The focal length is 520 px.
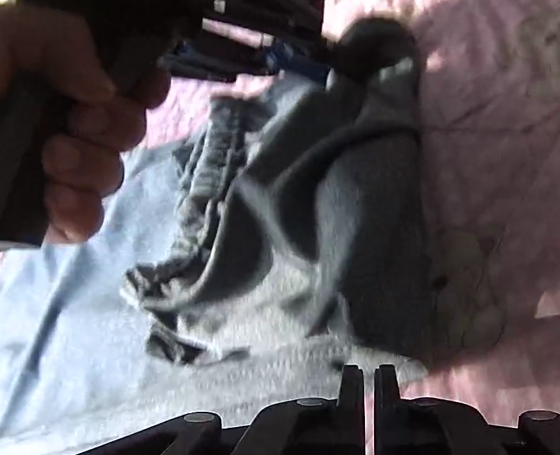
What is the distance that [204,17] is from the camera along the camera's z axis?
0.210 metres

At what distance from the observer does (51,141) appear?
0.617 feet

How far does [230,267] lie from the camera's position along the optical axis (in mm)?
205

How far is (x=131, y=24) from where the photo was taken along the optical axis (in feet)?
0.642

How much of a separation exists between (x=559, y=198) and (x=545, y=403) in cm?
8.4

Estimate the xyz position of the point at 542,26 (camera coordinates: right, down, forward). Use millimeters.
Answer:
(137, -113, 241)

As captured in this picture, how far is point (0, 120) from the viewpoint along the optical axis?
17.5 cm

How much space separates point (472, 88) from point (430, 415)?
20.5 centimetres

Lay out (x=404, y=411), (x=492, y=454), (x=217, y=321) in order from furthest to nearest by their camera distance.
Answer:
1. (x=217, y=321)
2. (x=404, y=411)
3. (x=492, y=454)

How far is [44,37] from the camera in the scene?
0.172 metres

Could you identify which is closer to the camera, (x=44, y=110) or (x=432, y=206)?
(x=44, y=110)

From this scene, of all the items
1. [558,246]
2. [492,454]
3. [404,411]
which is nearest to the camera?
[492,454]

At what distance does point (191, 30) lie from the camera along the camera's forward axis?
0.212 meters

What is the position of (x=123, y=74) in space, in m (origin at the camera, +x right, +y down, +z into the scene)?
(-0.065, -0.062, 0.200)

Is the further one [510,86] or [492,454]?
[510,86]

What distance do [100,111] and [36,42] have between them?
3.9 centimetres

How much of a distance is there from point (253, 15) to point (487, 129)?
0.121 metres

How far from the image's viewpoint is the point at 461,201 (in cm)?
21.8

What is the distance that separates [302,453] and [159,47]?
0.176 metres

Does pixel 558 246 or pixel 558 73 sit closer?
pixel 558 246

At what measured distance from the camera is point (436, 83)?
0.271m

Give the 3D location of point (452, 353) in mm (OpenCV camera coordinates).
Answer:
(64, 47, 183)
